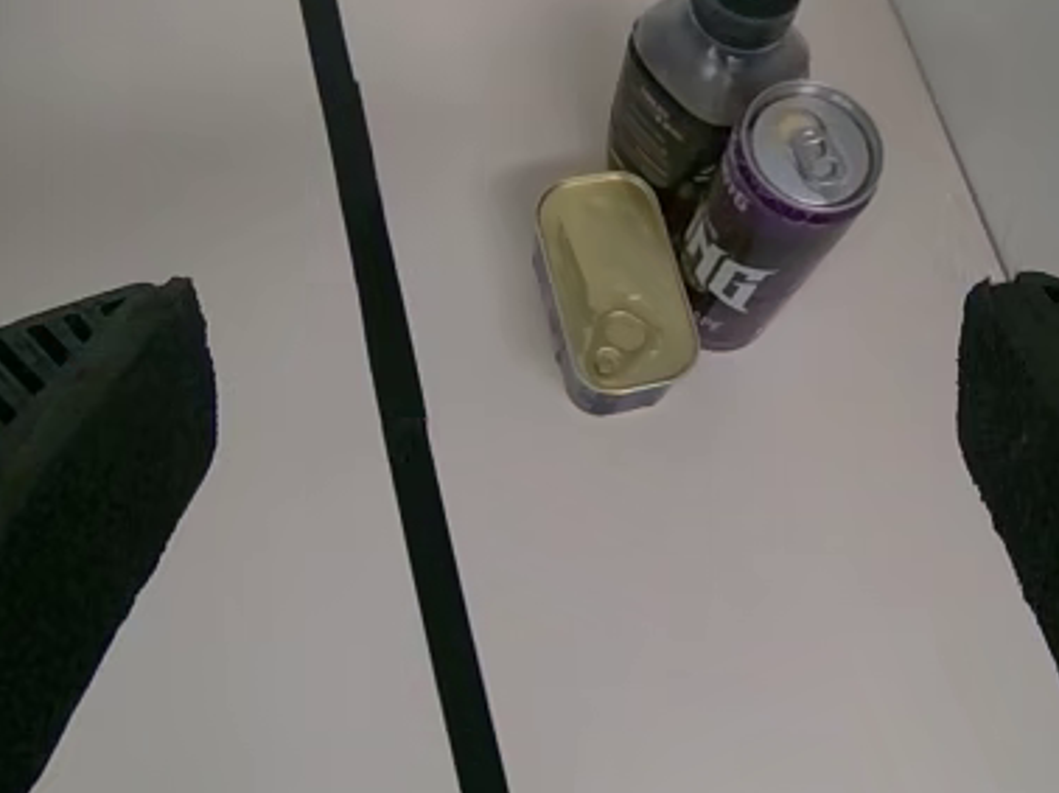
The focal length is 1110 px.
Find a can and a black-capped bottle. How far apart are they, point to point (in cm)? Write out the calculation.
Can: pixel (797, 175), depth ≈ 39.9 cm
Black-capped bottle: pixel (715, 40), depth ≈ 42.0 cm
Gap across the image ≈ 6.0 cm
Depth gap = 42.0 - 39.9 = 2.1 cm
Total distance = √(gap across the image² + depth gap²) = √(6.0² + 2.1²) = 6.4 cm
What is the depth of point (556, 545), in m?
0.472
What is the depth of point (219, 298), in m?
0.489
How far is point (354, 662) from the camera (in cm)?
43.8
